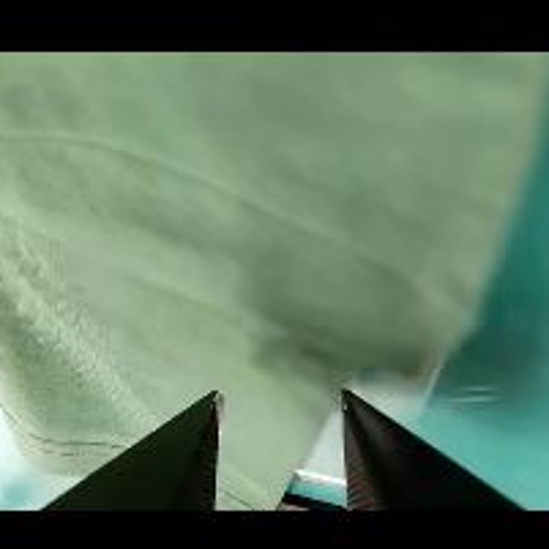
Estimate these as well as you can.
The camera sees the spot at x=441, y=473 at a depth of 11.6 cm.
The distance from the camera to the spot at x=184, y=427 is 13.8 cm.
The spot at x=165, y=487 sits 11.3 cm from the camera.
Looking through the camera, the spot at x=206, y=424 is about 14.2 cm away.
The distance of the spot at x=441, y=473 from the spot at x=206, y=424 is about 5.4 cm.
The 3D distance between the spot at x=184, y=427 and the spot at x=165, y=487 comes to 2.6 cm.
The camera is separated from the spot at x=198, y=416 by 14.5 cm.
